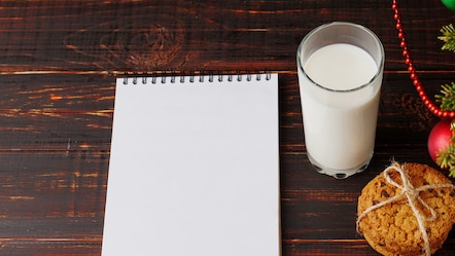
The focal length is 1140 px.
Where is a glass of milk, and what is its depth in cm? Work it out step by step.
Position in the image: (339, 96)
Endpoints: (339, 176), (341, 22)
Apparent size = √((341 − 339)² + (176 − 22)²) = 154 px
Actual size ≈ 13.7 cm
Depth = focal length × actual size ÷ apparent size = 1140 × 13.7 ÷ 154 = 101.4 cm
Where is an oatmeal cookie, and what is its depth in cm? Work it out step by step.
Position in the image: (408, 211)
Endpoints: (366, 240), (451, 182)
Apparent size = √((451 − 366)² + (240 − 182)²) = 103 px
Actual size ≈ 9.2 cm
Depth = focal length × actual size ÷ apparent size = 1140 × 9.2 ÷ 103 = 101.8 cm
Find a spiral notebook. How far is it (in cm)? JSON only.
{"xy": [193, 185], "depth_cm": 108.8}
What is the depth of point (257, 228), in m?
1.06
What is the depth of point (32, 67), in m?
1.16
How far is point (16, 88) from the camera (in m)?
1.15
